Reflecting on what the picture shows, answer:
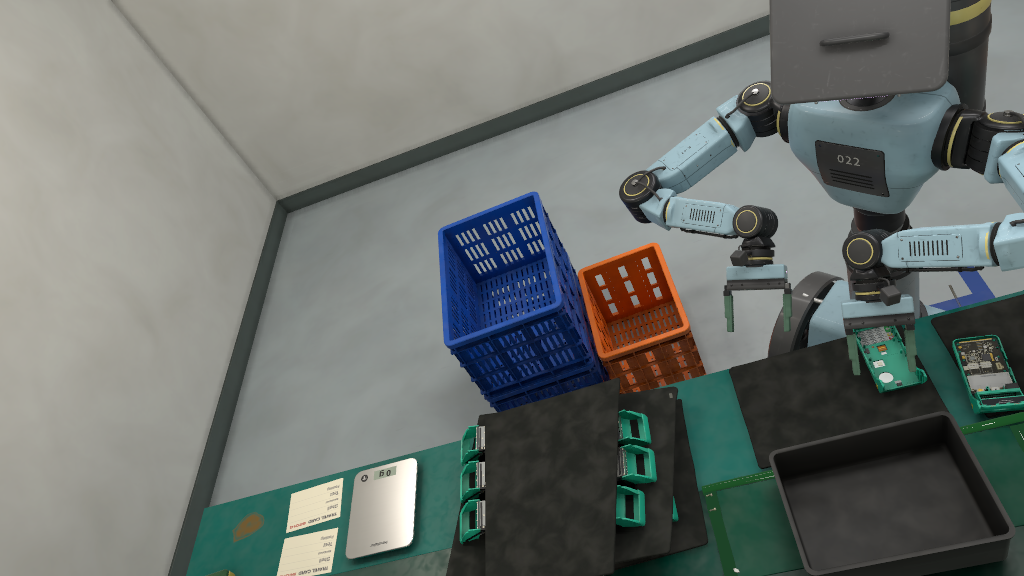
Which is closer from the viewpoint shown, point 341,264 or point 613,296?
point 613,296

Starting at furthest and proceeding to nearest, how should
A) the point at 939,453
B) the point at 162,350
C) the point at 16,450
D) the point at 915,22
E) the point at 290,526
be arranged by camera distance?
the point at 162,350
the point at 16,450
the point at 290,526
the point at 939,453
the point at 915,22

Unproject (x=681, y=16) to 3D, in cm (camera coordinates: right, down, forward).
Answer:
(81.5, -130.5, 353.0)

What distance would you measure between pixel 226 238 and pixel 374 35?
123.7 centimetres

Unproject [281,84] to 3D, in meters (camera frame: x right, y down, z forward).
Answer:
(-1.161, -1.025, 3.698)

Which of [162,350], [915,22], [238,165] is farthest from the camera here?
[238,165]

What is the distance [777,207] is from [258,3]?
2484mm

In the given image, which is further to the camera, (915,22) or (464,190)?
(464,190)

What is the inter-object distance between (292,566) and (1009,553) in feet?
4.642

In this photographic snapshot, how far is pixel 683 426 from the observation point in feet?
5.026

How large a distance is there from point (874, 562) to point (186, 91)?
3666 mm

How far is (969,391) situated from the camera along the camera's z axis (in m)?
1.334

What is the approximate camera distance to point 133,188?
3.132 meters

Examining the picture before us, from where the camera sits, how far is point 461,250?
2.645 m

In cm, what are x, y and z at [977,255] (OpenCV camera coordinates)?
(72.0, -5.0, 113.5)

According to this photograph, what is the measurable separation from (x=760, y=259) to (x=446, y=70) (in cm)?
258.9

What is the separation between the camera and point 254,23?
3.467 meters

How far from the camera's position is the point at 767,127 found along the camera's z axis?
5.363 ft

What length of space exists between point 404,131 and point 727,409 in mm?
2826

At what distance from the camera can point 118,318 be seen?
2837 millimetres

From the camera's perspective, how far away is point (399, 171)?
13.433 ft

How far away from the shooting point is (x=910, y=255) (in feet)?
3.975
